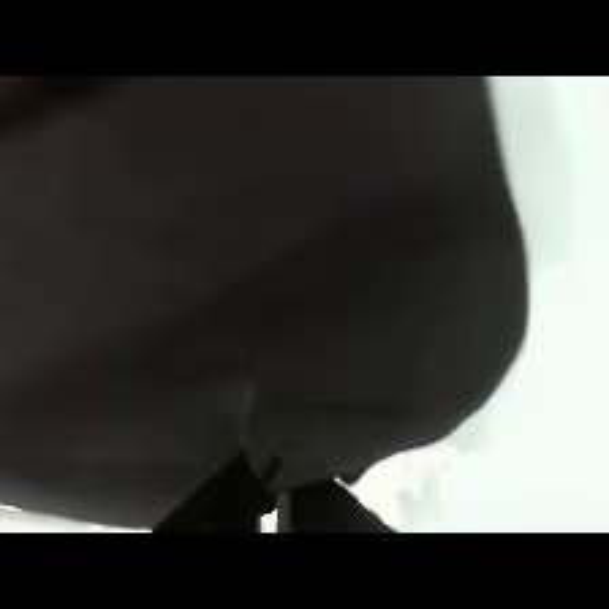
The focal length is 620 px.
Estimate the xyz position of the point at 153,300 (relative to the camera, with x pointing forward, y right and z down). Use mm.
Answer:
(223, -40, -14)

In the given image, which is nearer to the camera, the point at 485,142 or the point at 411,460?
the point at 485,142

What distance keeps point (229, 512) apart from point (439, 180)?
0.370ft

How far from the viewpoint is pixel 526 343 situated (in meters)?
0.20

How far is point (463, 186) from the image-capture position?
0.18 metres

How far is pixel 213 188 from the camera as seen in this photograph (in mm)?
195

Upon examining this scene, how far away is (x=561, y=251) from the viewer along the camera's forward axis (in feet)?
0.59

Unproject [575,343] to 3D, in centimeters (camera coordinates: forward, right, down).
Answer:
(18.9, 9.4, 0.2)

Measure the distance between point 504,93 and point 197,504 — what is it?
134 mm

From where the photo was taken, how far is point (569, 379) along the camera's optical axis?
0.638ft

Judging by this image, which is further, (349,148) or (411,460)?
(411,460)

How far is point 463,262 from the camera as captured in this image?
19.4 cm

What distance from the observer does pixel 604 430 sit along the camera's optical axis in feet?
0.64

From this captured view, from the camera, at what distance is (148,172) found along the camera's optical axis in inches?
7.70

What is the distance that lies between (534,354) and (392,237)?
58 mm

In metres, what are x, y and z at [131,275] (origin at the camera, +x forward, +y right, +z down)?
(0.220, -0.047, -0.022)

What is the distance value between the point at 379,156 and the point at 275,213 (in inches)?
1.43

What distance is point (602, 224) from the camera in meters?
0.17

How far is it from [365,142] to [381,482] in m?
0.14
